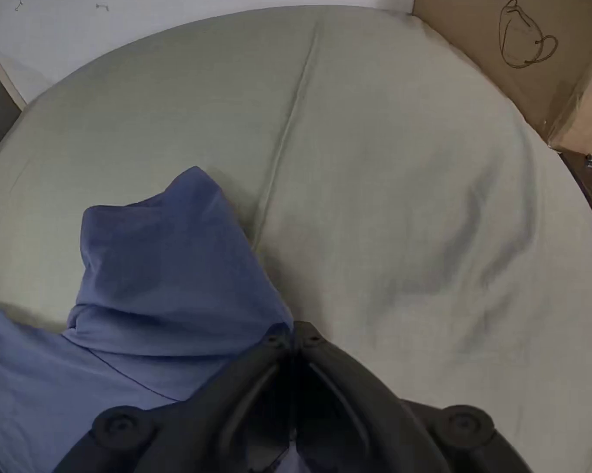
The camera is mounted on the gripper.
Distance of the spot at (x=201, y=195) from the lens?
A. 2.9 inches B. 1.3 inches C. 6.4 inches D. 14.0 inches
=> C.
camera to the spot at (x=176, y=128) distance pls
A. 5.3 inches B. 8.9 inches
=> B.
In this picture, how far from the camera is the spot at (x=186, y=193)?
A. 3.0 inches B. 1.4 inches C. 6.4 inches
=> C.
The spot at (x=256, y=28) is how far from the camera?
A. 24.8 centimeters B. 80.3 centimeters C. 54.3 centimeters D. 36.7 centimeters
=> D.
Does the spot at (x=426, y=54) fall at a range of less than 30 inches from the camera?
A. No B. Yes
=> B.
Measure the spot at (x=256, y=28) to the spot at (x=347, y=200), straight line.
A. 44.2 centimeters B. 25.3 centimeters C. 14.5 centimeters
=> A.
